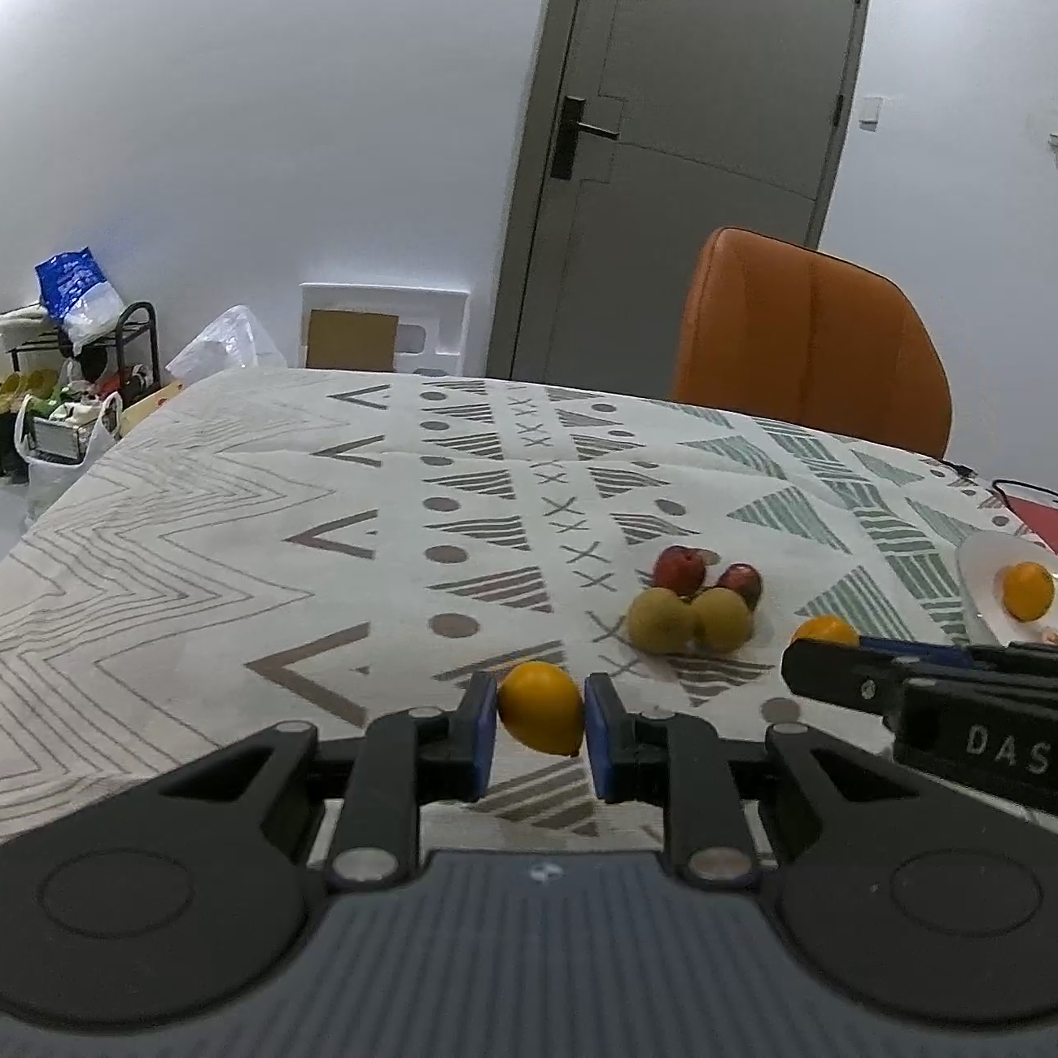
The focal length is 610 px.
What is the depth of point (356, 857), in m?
0.060
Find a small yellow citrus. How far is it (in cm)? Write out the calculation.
Position in the image: (542, 714)
Opposite edges: (540, 662), (540, 751)
Span in the image = 751 - 662 = 89 px
True span: about 2.1 cm
Distance from the camera = focal length * true span / span in the image = 610 * 2.1 / 89 = 14.4 cm
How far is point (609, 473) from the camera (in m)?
0.353
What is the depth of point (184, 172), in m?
1.210
